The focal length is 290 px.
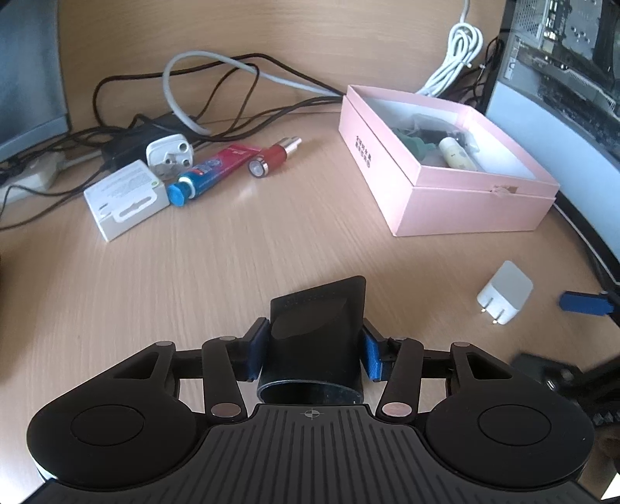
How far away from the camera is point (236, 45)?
27.8 cm

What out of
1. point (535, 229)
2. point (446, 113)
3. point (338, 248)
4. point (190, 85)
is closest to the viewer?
point (338, 248)

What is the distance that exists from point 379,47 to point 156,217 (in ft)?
1.20

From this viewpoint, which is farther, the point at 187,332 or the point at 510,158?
the point at 510,158

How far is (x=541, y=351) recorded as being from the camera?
0.543ft

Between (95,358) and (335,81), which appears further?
(335,81)

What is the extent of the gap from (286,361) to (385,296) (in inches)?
4.14

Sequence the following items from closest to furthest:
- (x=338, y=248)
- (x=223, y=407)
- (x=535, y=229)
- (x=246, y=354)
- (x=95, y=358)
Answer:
(x=223, y=407), (x=246, y=354), (x=95, y=358), (x=338, y=248), (x=535, y=229)

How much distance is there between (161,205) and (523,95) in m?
0.47

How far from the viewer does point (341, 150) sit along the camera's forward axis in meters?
0.32

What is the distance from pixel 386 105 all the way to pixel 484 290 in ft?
0.84

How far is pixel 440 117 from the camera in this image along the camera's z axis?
340 millimetres

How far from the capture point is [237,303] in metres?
0.18

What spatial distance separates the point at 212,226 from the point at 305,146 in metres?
0.16

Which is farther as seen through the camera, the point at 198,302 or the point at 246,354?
the point at 198,302

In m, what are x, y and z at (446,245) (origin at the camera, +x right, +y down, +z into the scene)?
(0.119, -0.010, 0.232)

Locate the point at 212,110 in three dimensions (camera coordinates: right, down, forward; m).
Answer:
(-0.129, -0.192, 0.332)

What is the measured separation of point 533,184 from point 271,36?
34.0 cm

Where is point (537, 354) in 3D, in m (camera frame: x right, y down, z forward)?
(0.176, 0.076, 0.163)

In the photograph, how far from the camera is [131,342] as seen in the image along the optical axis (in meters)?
0.15

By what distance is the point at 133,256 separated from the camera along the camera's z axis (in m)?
0.20

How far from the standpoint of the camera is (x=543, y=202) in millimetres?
227

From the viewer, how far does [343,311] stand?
130 mm
